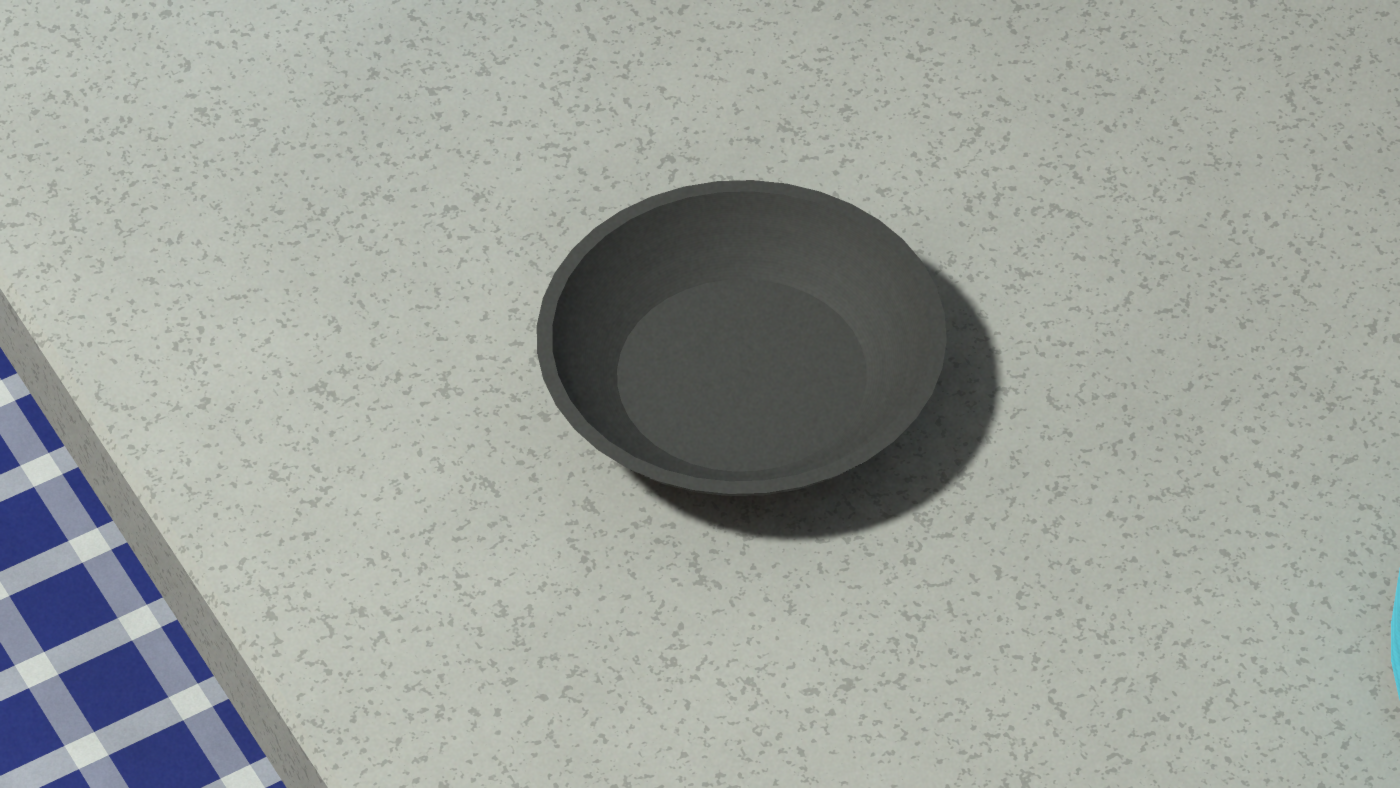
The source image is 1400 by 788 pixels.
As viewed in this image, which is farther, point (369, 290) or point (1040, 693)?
point (369, 290)

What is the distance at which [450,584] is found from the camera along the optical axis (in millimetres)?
918

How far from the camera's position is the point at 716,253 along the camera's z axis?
0.959 metres

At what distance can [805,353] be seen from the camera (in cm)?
94.7

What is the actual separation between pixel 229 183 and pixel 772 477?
137 mm

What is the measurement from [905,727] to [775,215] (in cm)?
11.8

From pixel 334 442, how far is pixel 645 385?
0.061m

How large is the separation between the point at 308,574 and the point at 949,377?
0.131 metres

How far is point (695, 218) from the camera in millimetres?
958

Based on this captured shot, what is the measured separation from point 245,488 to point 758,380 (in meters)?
0.101

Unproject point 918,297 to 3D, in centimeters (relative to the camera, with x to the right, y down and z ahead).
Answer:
(4.2, -1.9, 94.1)

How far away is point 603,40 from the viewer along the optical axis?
3.303ft

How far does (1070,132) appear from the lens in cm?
98.8

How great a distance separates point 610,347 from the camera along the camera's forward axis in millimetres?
947

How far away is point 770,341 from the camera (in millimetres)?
949

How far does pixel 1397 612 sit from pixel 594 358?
0.538ft

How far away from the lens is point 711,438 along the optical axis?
93.4 cm

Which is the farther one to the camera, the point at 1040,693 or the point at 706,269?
the point at 706,269

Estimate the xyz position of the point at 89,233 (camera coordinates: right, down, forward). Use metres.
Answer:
(-0.122, -0.032, 0.975)

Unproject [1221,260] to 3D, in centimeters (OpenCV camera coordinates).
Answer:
(10.3, -2.6, 96.6)
